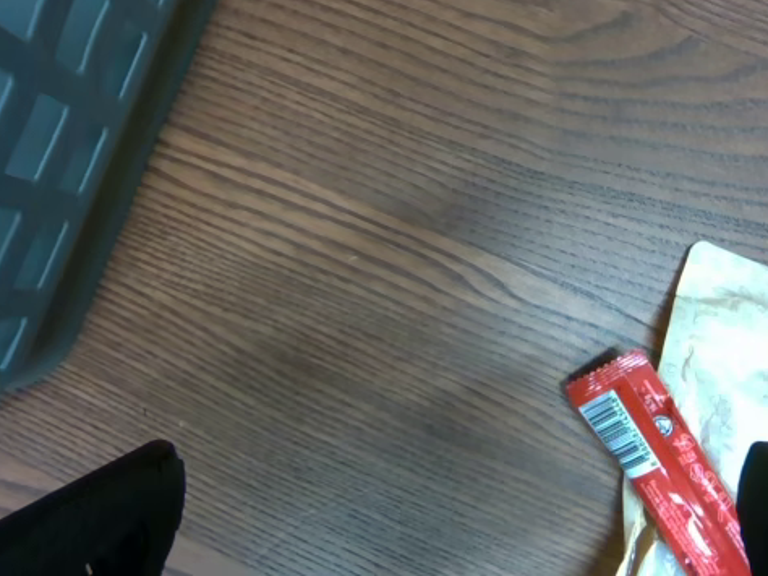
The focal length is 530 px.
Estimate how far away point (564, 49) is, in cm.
22.9
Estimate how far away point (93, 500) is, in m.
0.07
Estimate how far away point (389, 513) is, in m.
0.22
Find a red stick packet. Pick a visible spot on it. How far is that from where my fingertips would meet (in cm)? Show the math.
Where the fingertips would meet: pixel (448, 472), depth ~ 9.5 cm
Red stick packet: pixel (619, 396), depth ~ 20.6 cm
Ahead = object depth - fingertip depth = 20.6 - 9.5 = 11.1 cm
Right of the fingertips ~ 6.6 cm
Down from the fingertips ~ 1.0 cm
Straight-line distance = sqrt(ahead**2 + right**2 + down**2) = sqrt(11.1**2 + 6.6**2 + 1.0**2) = 13.0 cm
